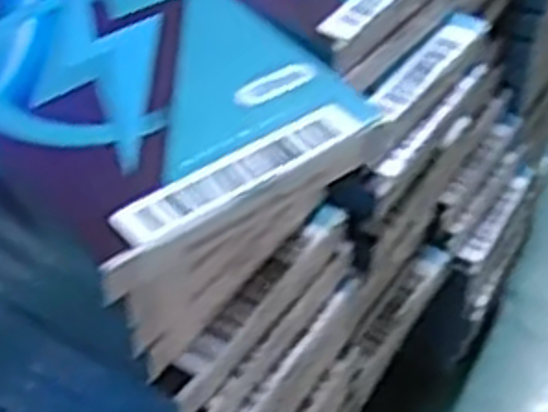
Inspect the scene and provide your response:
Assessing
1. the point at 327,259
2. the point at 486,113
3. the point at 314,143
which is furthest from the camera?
the point at 486,113

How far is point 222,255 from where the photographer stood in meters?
0.275

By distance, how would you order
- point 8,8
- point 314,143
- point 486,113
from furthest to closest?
point 486,113 > point 8,8 > point 314,143

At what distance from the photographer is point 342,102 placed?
0.895ft

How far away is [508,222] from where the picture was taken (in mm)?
482

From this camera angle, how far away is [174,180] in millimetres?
251

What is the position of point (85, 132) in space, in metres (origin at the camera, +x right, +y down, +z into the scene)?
(-0.042, -0.017, 0.260)

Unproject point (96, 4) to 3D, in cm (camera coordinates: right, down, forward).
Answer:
(-4.6, -5.2, 29.8)

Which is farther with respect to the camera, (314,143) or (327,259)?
(327,259)

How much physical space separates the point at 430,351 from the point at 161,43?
22.4cm

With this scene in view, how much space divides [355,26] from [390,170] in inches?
1.72

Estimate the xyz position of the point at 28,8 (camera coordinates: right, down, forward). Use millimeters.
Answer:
(-63, -51, 296)

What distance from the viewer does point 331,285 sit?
329mm

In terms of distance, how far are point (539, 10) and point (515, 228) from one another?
0.096m

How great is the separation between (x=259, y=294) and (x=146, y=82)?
0.210 feet

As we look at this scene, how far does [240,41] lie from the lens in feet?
0.933

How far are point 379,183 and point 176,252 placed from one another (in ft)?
0.335

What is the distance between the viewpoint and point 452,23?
1.221 feet

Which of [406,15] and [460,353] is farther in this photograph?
[460,353]

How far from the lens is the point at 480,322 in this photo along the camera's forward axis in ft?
1.526

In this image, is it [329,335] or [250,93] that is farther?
[329,335]

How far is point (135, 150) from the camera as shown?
25.6cm

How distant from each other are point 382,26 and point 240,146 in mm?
90
